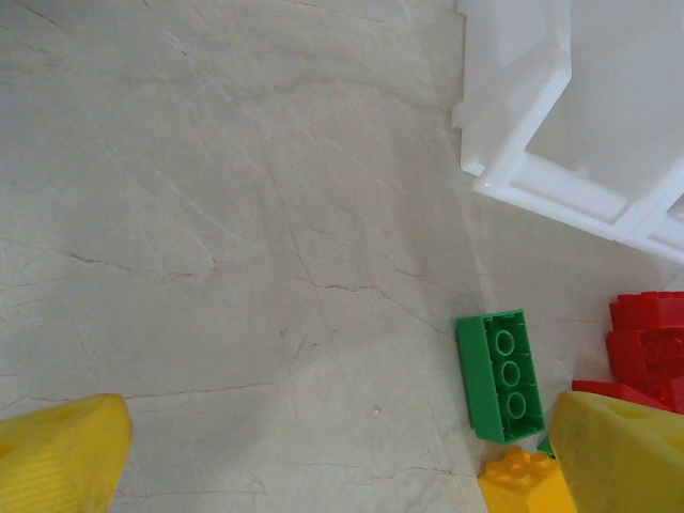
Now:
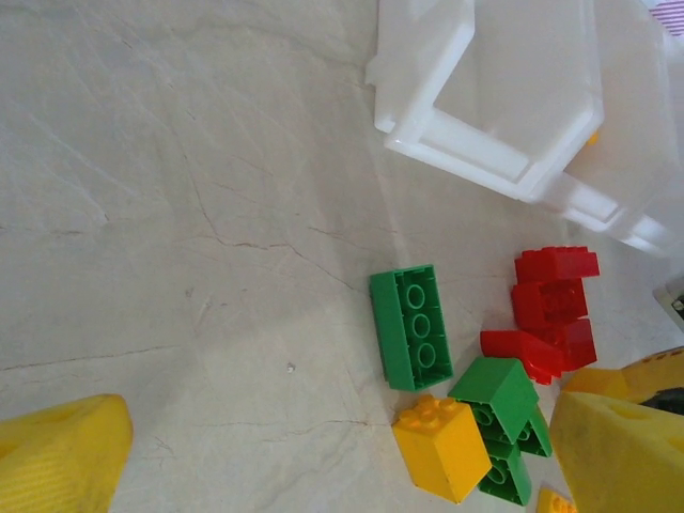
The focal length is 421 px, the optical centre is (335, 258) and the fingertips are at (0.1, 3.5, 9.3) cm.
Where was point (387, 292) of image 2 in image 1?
[475, 336]
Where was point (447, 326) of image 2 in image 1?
[537, 374]
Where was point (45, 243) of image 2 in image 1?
[163, 284]
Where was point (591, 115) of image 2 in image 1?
out of view
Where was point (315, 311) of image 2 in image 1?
[401, 353]
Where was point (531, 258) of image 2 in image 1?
[629, 302]
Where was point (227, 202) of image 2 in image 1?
[319, 245]
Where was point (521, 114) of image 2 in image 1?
[616, 153]
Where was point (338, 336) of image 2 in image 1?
[423, 379]
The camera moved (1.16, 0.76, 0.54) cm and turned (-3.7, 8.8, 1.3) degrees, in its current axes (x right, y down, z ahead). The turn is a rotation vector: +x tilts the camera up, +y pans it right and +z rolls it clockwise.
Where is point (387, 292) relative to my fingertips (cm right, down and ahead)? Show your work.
In image 1: (475, 336)
Lens distortion: small
Without the rotation = (475, 336) rotated by (3.7, -8.8, -1.3) degrees = (407, 303)
Shift in x = 407 − 387 = 20 px
Pixels from centre = 407 − 335 = 72 px
Depth = (focal length × move right − pixels from centre × move ahead) / shift = (421 × 1.16 − 72 × 0.54) / 20 = (488.36 − 38.88) / 20 = 449.48 / 20 = 22.5 cm
Right of the camera = (x − centre x) × depth / focal length = (387 − 335) × 22.5 / 421 = 2.8 cm
Down from the camera = (y − centre y) × depth / focal length = (292 − 258) × 22.5 / 421 = 1.8 cm
From the fingertips = (right, down, depth) − fingertips = (2.8, 1.8, 22.5) − (0.1, 3.5, 9.3) = (2.7, -1.7, 13.2) cm
Between the fingers? no
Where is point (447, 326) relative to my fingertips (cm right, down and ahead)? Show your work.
In image 1: (537, 374)
Lens distortion: small, but there's too little parallax to triangulate reliably
Depth by eye ≈ 26.8 cm
Right of the camera = (x − centre x) × depth / focal length = (447 − 335) × 26.8 / 421 = 7.1 cm
Down from the camera = (y − centre y) × depth / focal length = (326 − 258) × 26.8 / 421 = 4.3 cm
From the fingertips = (right, down, depth) − fingertips = (7.1, 4.3, 26.8) − (0.1, 3.5, 9.3) = (7.0, 0.8, 17.5) cm
Between the fingers? no
